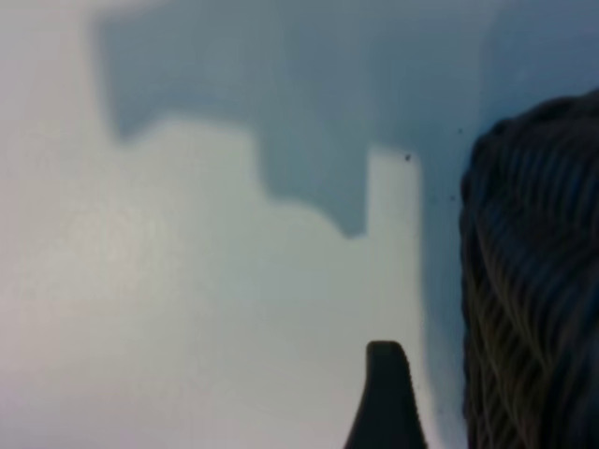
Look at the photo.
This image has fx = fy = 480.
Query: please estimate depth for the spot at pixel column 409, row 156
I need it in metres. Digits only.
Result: 0.147
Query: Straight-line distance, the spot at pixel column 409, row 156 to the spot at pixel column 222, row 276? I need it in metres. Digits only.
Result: 0.070
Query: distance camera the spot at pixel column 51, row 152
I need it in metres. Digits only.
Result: 0.137
